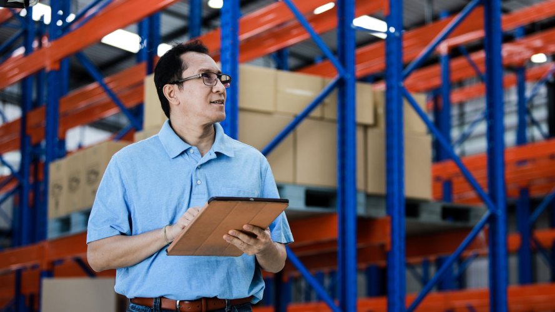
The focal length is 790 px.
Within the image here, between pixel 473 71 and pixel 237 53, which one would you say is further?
pixel 473 71

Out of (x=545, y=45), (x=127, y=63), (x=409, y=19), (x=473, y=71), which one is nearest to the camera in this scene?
(x=545, y=45)

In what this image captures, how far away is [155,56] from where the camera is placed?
32.6ft

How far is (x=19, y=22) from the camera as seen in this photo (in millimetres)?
18172

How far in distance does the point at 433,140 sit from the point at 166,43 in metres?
7.97

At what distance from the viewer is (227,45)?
5660 mm

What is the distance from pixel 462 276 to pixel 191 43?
613 inches

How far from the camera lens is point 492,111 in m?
7.89

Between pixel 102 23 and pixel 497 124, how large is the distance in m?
4.06

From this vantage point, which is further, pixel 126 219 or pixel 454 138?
pixel 454 138

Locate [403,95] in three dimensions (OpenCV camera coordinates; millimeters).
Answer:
(1162, -555, 7238)

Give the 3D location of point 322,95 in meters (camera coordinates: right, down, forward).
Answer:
(0.38, -0.51, 6.58)

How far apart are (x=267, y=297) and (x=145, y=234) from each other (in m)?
20.4

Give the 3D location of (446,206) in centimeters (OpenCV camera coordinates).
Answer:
(178, 53, 828)

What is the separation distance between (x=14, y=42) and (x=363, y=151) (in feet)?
26.5

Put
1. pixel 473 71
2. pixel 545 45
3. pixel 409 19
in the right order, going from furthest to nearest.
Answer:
1. pixel 409 19
2. pixel 473 71
3. pixel 545 45

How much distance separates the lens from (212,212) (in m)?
2.33

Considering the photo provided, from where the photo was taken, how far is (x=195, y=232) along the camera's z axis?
2400 millimetres

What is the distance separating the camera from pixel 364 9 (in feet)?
26.4

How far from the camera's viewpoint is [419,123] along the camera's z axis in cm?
779

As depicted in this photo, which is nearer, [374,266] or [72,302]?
[72,302]

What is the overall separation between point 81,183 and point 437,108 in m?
8.92

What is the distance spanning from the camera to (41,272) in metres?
9.57
